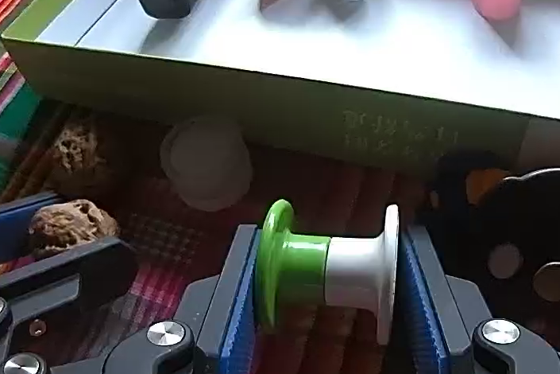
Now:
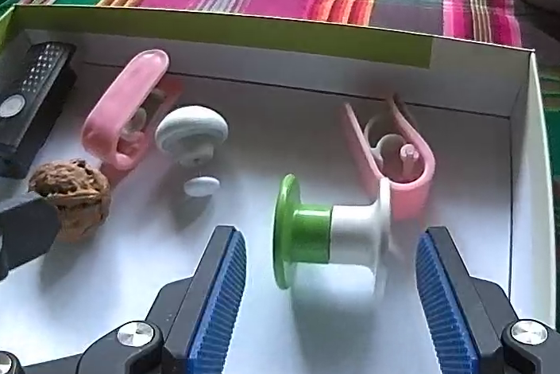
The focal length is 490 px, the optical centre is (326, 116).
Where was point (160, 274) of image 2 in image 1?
[327, 48]
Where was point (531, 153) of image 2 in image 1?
out of view
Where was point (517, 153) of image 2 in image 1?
out of view
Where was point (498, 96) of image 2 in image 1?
out of view
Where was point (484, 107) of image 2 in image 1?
out of view
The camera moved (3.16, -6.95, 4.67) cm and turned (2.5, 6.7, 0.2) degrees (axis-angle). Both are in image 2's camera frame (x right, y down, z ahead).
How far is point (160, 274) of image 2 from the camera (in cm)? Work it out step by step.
In image 1: (327, 48)
Lens distortion: too large to triangulate
Depth by eye ≈ 14.5 cm
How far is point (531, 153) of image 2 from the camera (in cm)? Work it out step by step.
In image 1: out of view, so can't triangulate
Depth by eye ≈ 14.4 cm
